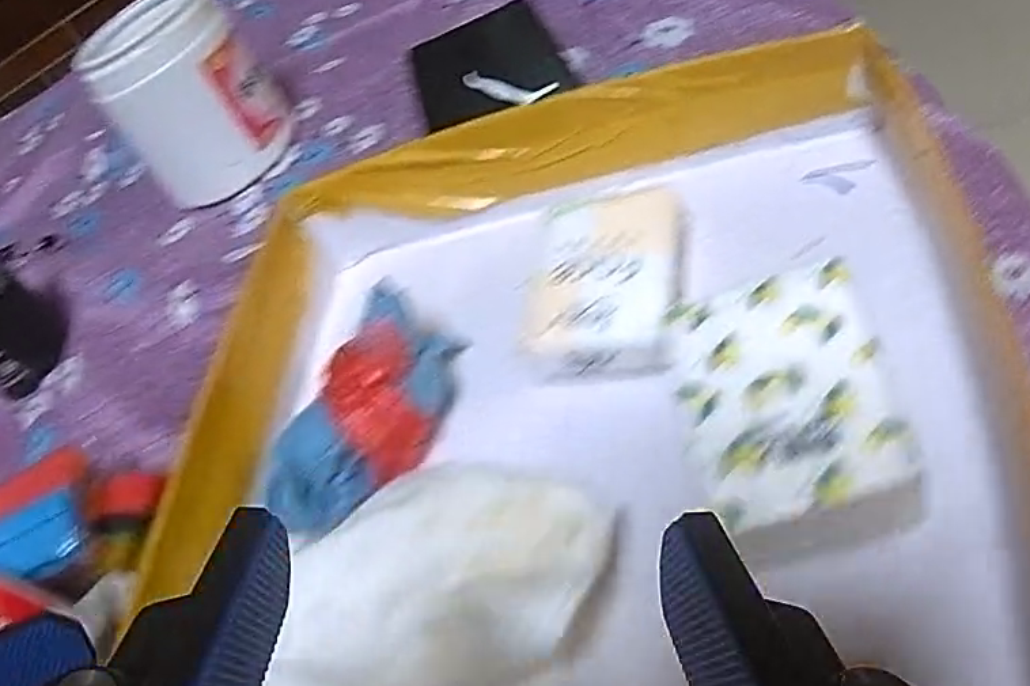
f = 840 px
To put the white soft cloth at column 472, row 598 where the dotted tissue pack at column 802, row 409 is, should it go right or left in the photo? Right.
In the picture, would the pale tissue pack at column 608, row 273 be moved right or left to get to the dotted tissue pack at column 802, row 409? Right.
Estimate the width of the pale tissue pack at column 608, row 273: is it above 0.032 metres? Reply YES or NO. YES.
